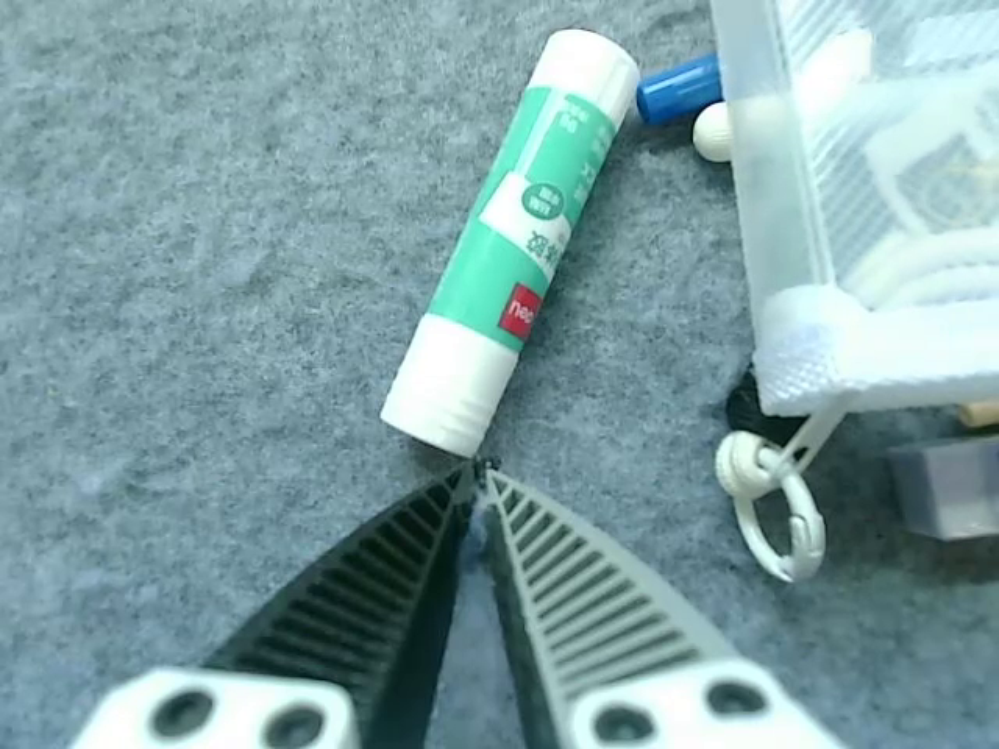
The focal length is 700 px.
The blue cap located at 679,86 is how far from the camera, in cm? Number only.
14
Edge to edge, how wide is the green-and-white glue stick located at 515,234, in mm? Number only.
19
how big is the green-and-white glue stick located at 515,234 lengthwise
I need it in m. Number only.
0.08
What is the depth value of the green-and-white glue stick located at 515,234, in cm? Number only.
12
